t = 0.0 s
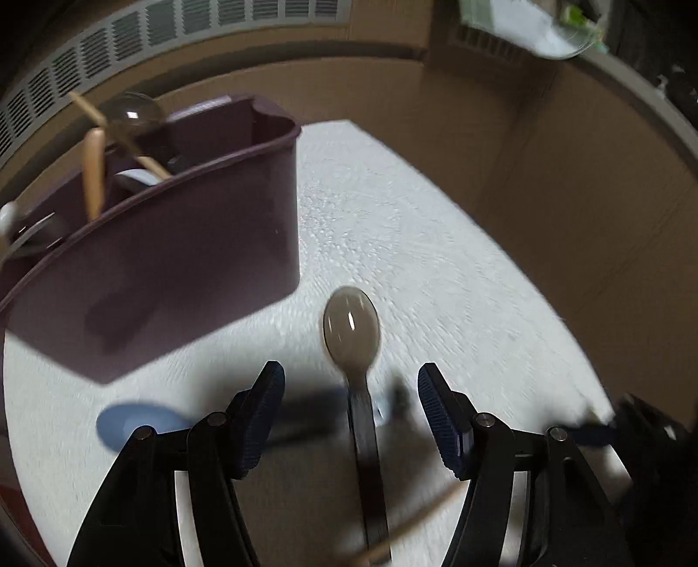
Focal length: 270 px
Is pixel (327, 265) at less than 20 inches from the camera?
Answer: yes
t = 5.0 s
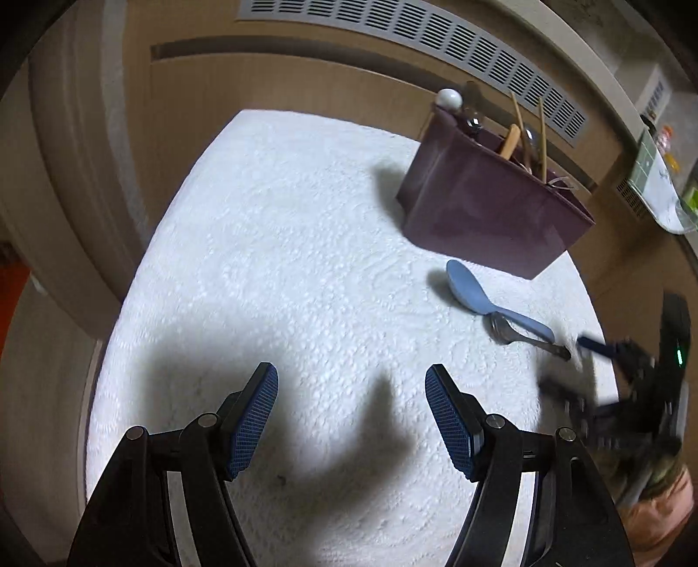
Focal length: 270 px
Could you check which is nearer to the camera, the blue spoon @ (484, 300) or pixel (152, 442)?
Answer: The closer one is pixel (152, 442).
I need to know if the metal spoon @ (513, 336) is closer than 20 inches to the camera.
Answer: yes
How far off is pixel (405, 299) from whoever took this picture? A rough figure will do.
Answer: Somewhere near 7 inches.
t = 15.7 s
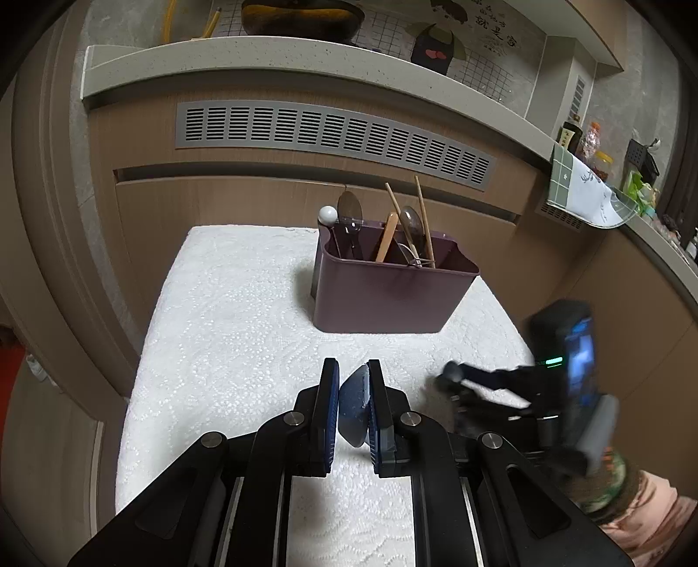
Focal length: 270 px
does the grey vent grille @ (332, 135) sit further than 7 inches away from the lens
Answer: yes
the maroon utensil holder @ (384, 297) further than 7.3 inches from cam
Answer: yes
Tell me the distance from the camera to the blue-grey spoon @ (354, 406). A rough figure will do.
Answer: Approximately 4 inches.
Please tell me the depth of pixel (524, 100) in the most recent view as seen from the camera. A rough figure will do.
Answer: 31 inches or so.
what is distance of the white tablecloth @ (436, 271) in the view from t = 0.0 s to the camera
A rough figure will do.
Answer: I'd say 8 inches.
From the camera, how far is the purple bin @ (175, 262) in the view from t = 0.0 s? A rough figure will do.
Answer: Maybe 4 inches.
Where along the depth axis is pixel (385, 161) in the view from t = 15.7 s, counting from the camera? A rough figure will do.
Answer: I'd estimate 17 inches.
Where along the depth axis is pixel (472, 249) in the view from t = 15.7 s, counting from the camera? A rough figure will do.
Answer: Estimated at 23 inches.
